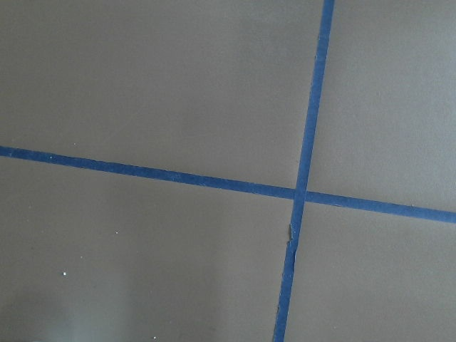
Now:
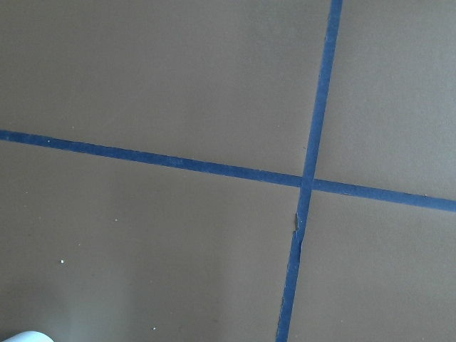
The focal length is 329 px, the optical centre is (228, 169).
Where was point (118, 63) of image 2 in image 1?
[118, 81]
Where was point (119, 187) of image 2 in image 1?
[119, 201]
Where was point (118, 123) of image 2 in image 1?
[118, 139]
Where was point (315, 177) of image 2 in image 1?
[307, 189]
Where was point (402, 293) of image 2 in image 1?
[392, 299]
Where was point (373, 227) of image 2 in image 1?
[363, 237]
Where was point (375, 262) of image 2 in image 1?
[366, 270]
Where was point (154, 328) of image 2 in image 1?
[154, 337]
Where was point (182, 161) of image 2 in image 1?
[180, 175]
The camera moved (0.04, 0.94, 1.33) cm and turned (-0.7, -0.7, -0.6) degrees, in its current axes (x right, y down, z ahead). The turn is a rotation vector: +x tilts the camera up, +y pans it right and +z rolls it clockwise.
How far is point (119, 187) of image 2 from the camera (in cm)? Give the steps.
Same point in image 1: (119, 201)
Lens distortion: small
Without the rotation = (119, 201) rotated by (0.7, 0.7, 0.6) degrees = (123, 196)
Disparity in y = 196 - 187 = 9 px, too small to triangulate
Depth by eye ≈ 31.2 cm
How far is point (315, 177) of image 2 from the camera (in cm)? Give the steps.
Same point in image 1: (307, 189)
Lens distortion: small
Without the rotation = (307, 189) rotated by (0.7, 0.7, 0.6) degrees = (311, 186)
Disparity in y = 186 - 177 = 9 px, too small to triangulate
Depth by eye ≈ 30.1 cm
